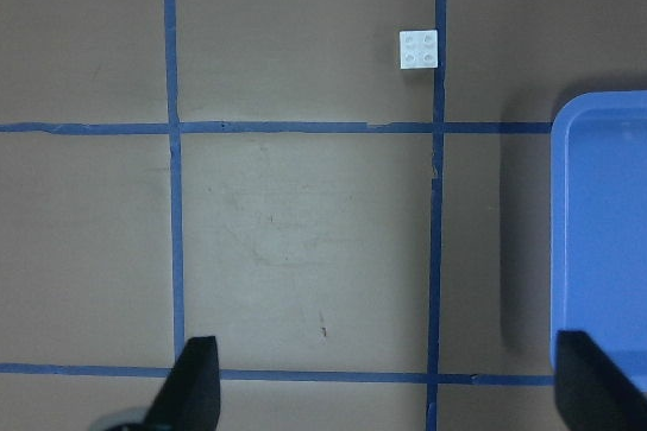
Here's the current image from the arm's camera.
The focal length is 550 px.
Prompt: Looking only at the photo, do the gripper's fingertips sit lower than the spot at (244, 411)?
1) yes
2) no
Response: 2)

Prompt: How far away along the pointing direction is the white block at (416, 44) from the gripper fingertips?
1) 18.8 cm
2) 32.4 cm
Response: 2)

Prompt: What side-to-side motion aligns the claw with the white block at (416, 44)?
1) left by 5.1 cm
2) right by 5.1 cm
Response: 2)

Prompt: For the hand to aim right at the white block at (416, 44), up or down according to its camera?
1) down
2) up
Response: 2)

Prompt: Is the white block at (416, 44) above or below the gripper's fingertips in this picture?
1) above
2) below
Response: 1)

